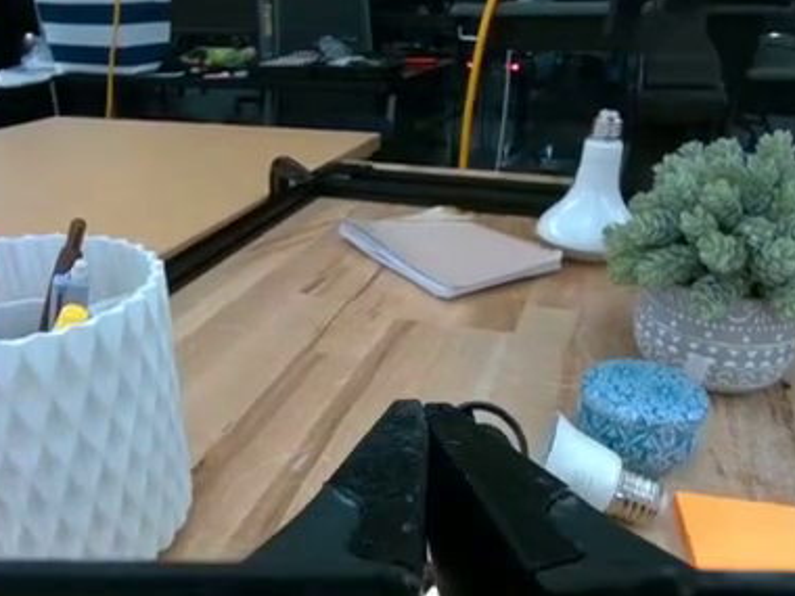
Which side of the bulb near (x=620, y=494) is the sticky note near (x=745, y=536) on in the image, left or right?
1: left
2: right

2

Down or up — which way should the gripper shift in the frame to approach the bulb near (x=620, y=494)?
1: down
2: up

1

